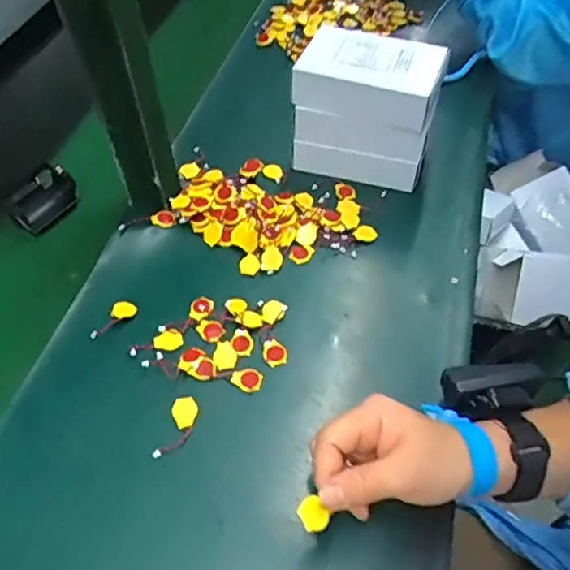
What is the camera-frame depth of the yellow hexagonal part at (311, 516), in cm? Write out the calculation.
Opposite edges: (301, 500), (324, 530)
Actual size parallel to the image plane ≈ 2.4 cm
Size in the image = sqrt((324 - 301)^2 + (530 - 500)^2) = 38 px
Focal length ≈ 570 px
Depth = focal length * actual size / size in the image = 570 * 2.4 / 38 = 36.0 cm
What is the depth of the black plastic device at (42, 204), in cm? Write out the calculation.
Opposite edges: (18, 225), (70, 175)
Actual size parallel to the image plane ≈ 7.8 cm
Size in the image = sqrt((70 - 18)^2 + (225 - 175)^2) = 72 px
Depth = focal length * actual size / size in the image = 570 * 7.8 / 72 = 61.8 cm
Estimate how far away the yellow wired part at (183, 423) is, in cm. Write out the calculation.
Opposite edges: (184, 396), (157, 459)
Actual size parallel to the image plane ≈ 5.3 cm
Size in the image = sqrt((184 - 157)^2 + (459 - 396)^2) = 69 px
Depth = focal length * actual size / size in the image = 570 * 5.3 / 69 = 43.8 cm
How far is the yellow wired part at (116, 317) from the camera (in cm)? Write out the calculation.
Opposite edges: (89, 336), (138, 308)
Actual size parallel to the image plane ≈ 5.1 cm
Size in the image = sqrt((138 - 89)^2 + (336 - 308)^2) = 56 px
Depth = focal length * actual size / size in the image = 570 * 5.1 / 56 = 51.9 cm
